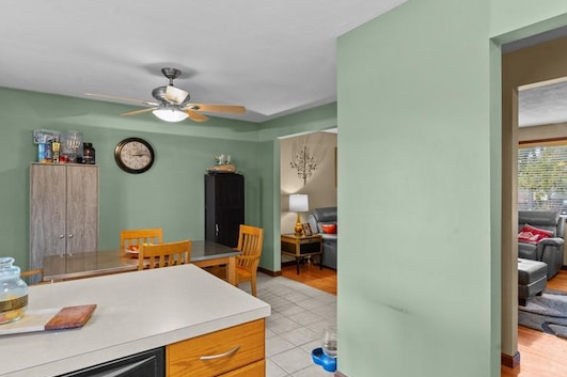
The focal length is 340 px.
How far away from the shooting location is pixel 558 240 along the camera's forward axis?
4988mm

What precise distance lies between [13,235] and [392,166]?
418 cm

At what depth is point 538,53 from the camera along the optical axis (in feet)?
8.27

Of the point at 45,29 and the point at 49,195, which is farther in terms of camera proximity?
the point at 49,195

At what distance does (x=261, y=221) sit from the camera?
5734 mm

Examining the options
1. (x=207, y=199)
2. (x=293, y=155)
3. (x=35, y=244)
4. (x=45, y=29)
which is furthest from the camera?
(x=293, y=155)

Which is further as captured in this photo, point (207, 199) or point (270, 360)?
point (207, 199)

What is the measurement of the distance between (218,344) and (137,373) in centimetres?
26

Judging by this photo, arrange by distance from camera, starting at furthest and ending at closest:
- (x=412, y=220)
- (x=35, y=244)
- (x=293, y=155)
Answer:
(x=293, y=155) > (x=35, y=244) > (x=412, y=220)

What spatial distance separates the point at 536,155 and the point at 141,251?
22.4ft

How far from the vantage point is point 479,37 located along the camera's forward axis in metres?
1.63

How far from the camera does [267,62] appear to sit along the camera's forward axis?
3.03 m

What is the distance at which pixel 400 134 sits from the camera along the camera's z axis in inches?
78.9

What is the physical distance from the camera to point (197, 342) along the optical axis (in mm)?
1121

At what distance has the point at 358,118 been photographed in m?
2.30

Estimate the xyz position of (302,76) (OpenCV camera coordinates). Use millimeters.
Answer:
(197, -1118, 3385)

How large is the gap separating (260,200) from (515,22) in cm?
460

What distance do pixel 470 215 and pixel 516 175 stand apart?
4.31 ft

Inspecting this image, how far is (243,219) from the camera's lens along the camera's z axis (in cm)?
531

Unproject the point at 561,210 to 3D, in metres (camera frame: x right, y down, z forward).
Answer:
(4.97, 0.40, 5.78)

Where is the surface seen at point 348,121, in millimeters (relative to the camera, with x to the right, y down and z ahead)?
(465, -474, 2373)

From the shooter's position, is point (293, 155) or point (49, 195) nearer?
point (49, 195)

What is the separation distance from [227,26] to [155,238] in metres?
2.95
